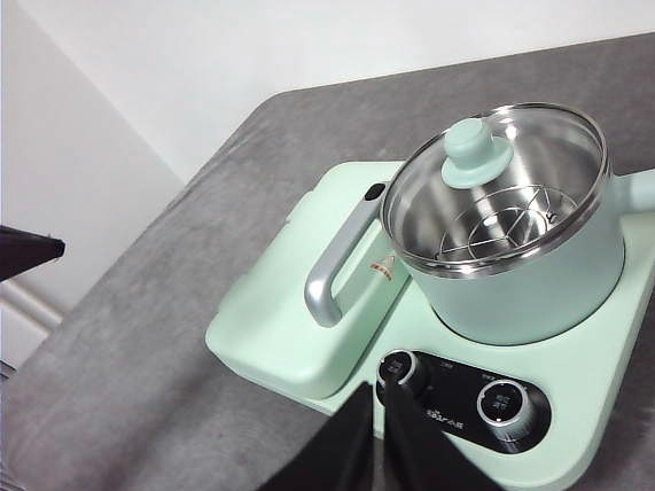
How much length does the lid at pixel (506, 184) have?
Around 153 mm, longest side.

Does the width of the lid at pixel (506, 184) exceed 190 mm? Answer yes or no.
No

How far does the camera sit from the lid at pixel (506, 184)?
356 mm.

